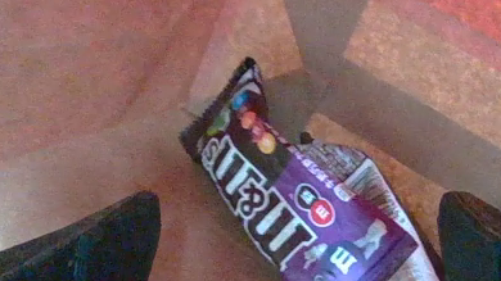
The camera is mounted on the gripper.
The gap from the gripper tips to the purple packet seen at (x=335, y=248) is around 1.8 inches.
